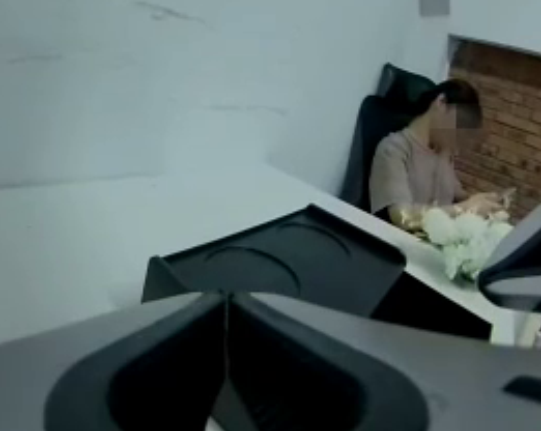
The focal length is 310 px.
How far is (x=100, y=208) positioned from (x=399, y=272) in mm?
384

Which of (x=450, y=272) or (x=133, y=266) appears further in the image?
(x=450, y=272)

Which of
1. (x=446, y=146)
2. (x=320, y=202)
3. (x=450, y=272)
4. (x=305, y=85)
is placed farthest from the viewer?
(x=446, y=146)

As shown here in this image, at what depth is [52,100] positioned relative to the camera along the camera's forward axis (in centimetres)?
34.8

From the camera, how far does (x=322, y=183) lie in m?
1.175

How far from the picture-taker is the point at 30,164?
367 millimetres

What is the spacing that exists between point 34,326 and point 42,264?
8.3cm

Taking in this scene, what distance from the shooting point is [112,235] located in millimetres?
367

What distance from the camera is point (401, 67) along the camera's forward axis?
138.0 centimetres

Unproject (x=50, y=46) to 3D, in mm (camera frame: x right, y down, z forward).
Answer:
(-289, -211, 308)

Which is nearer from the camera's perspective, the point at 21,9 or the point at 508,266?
the point at 508,266

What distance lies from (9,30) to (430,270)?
0.709 meters

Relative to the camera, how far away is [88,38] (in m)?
0.340

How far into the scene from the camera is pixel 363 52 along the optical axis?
100.4cm

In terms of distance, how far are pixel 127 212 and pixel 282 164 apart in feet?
1.811

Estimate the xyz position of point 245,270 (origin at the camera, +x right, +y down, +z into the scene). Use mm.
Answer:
(-21, 47, 272)

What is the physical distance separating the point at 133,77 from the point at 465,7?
1657 millimetres

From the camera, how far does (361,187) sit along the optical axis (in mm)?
1286

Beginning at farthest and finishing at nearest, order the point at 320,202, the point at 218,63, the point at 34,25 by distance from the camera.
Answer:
the point at 320,202 > the point at 218,63 > the point at 34,25

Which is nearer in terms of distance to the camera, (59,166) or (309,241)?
(309,241)

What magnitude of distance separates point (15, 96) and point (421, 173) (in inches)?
47.61

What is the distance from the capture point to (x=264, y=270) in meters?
0.281

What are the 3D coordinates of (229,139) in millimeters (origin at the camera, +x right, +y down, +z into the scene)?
(-90, -165, 669)
